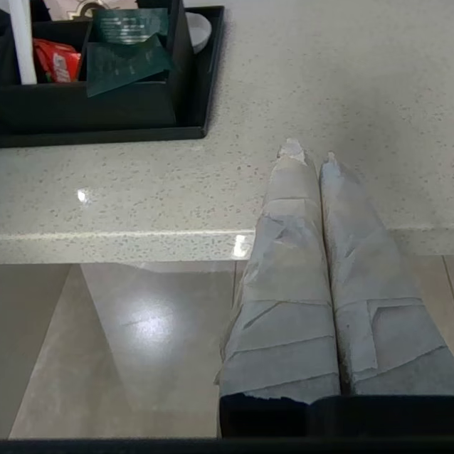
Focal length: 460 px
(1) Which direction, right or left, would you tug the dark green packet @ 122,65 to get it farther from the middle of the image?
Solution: left
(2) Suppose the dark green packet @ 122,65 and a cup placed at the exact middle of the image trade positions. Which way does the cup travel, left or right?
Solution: left
